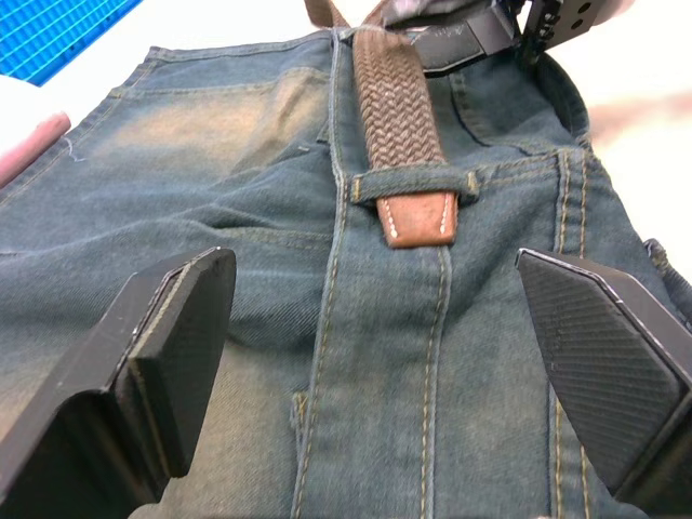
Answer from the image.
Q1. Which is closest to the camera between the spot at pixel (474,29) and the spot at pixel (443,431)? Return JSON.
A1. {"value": "spot at pixel (443,431)"}

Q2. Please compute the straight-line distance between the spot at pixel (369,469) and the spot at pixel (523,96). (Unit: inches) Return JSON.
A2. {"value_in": 8.4}

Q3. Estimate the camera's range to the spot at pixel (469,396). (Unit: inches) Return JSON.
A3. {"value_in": 5.5}

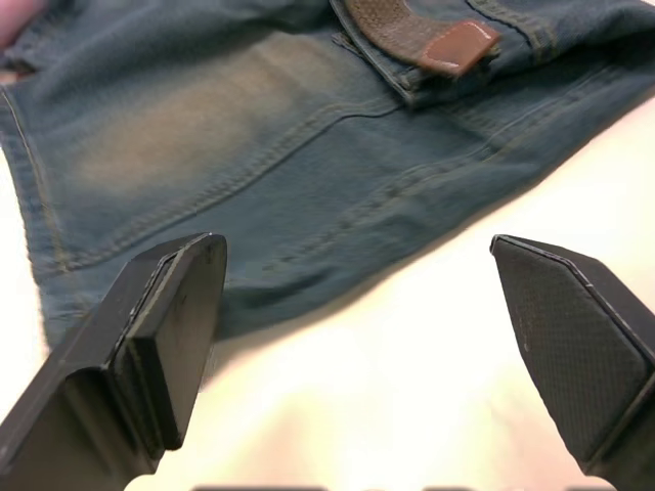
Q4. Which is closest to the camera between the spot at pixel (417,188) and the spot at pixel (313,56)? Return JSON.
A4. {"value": "spot at pixel (417,188)"}

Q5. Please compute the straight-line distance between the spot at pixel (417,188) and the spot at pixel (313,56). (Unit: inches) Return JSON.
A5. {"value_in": 4.9}

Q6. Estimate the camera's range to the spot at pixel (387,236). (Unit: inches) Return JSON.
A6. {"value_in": 6.6}

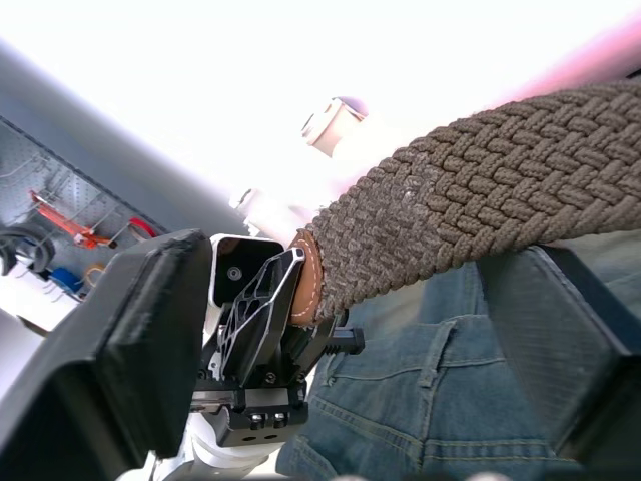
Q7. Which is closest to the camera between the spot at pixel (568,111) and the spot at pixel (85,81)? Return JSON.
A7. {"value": "spot at pixel (568,111)"}

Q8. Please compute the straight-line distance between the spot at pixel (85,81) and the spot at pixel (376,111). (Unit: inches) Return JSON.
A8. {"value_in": 27.5}

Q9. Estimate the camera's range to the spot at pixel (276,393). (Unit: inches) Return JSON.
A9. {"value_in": 6.6}

